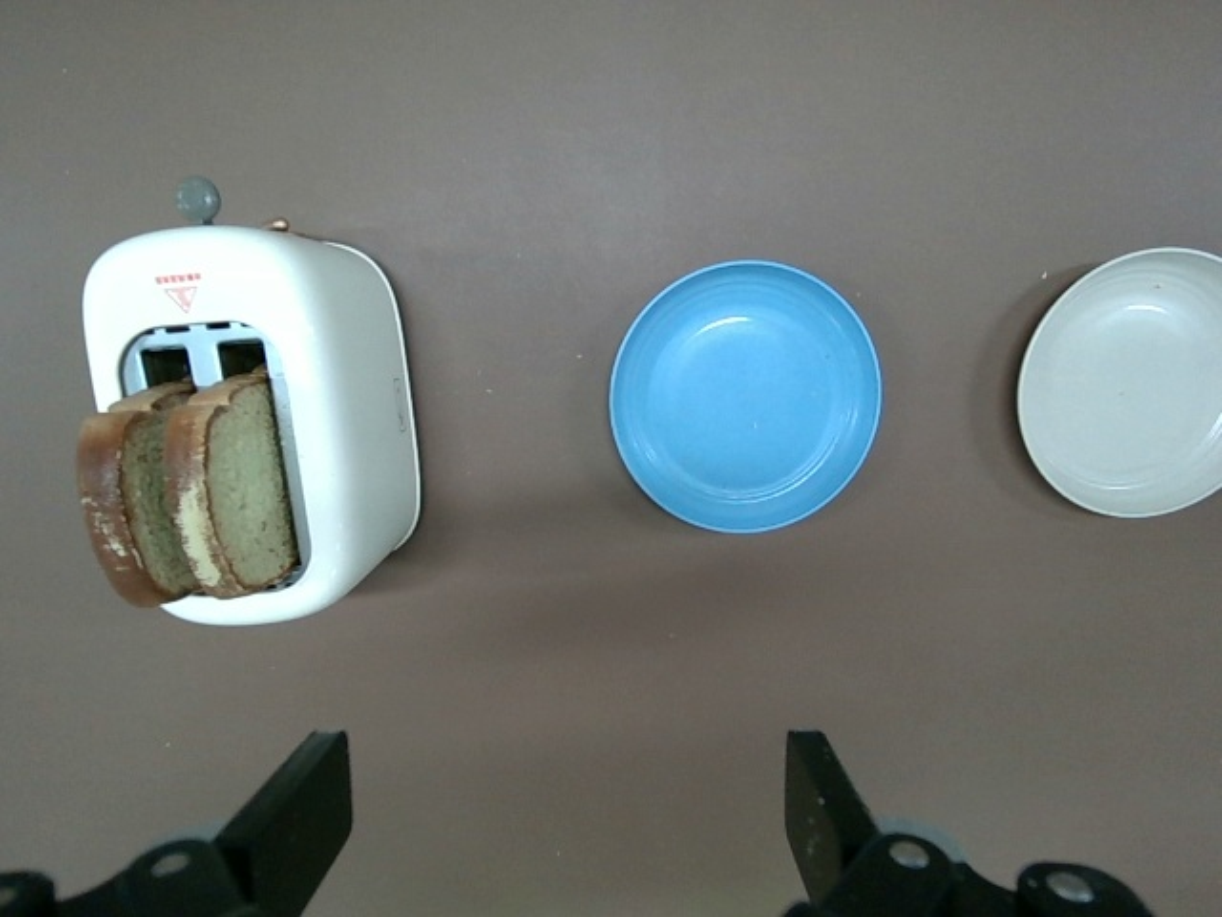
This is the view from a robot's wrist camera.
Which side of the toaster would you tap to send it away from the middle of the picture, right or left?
right
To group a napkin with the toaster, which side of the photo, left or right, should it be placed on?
left
